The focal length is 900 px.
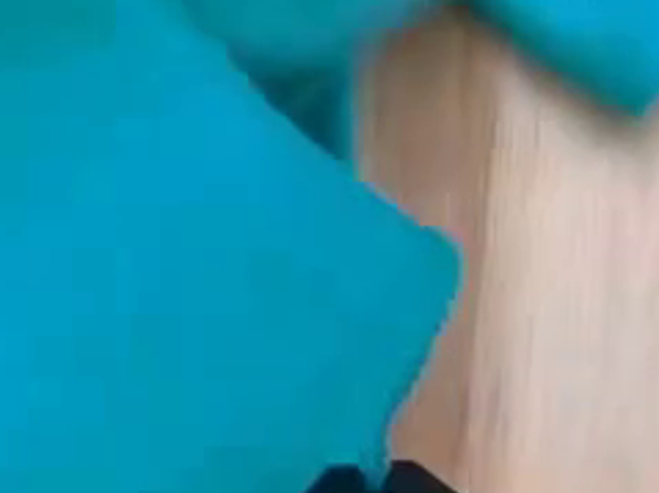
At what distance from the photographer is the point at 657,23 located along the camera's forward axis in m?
0.22

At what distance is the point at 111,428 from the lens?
123mm

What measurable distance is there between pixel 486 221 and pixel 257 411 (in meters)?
0.11

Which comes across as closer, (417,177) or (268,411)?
(268,411)

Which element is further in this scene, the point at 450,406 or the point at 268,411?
the point at 450,406

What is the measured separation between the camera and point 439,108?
0.775 ft

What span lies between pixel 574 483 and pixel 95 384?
122mm

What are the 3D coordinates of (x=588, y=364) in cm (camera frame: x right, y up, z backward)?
(6.0, -2.8, -20.7)

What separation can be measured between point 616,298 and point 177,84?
127 millimetres

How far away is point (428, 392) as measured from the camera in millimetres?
213

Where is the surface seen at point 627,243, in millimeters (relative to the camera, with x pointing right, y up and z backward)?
(70, 0, -216)

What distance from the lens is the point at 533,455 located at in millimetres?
203

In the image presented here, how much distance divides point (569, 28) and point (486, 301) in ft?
0.22

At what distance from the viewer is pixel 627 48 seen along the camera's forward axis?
219mm

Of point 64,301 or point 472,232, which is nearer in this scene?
point 64,301

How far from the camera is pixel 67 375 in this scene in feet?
0.40

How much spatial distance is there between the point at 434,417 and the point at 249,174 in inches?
4.02

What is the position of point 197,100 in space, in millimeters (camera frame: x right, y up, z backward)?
(-19, 20, -128)

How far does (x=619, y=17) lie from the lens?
0.22 m

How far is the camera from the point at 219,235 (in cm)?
12.8
